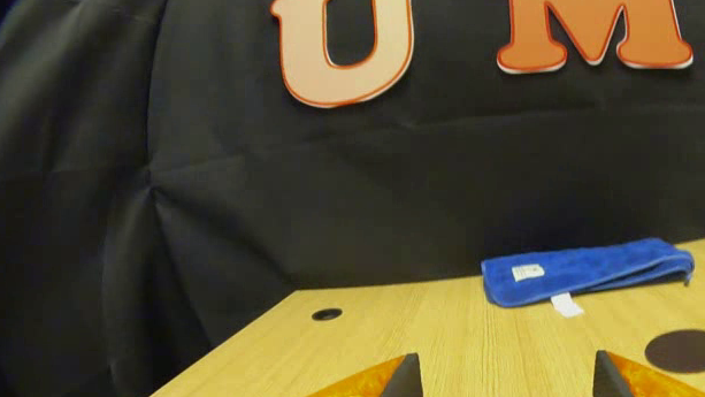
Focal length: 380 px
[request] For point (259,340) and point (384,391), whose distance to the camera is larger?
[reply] point (259,340)
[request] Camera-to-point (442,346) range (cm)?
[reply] 44.2 centimeters
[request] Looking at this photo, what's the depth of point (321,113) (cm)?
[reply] 69.2 centimeters
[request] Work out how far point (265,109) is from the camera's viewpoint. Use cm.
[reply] 72.4 centimeters
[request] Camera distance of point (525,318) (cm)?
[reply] 45.7 centimeters
